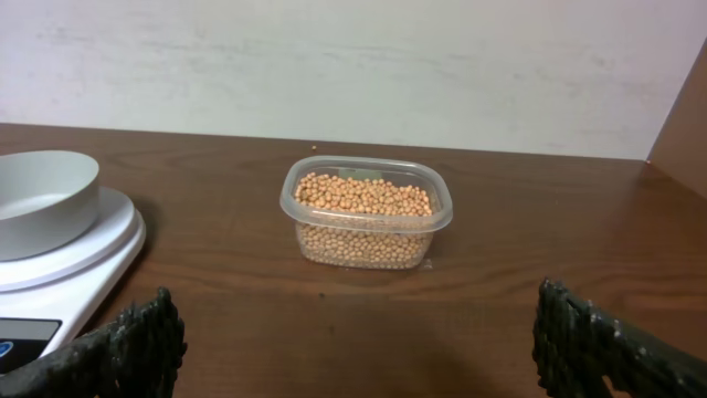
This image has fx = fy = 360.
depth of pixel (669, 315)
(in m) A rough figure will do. Around 0.33 m.
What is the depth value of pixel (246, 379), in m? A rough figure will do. Around 0.25 m.
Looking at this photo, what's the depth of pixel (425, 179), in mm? Around 386 mm.
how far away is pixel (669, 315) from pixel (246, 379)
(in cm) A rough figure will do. Around 38 cm.
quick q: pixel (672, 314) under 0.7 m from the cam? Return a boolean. True
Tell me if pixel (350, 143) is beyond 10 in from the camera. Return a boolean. True
